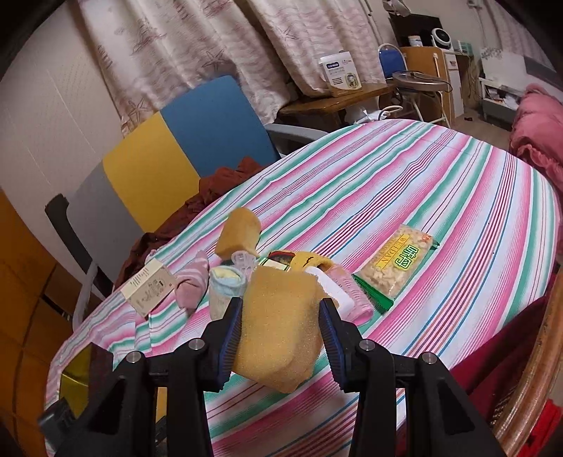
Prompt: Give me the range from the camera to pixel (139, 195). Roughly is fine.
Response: 82 centimetres

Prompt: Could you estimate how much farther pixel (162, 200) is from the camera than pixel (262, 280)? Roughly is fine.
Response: 75 centimetres

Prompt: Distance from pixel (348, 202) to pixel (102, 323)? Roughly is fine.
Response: 63 centimetres

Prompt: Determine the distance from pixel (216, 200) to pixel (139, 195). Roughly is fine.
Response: 60 centimetres

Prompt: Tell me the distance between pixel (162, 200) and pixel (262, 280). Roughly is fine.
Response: 94 centimetres

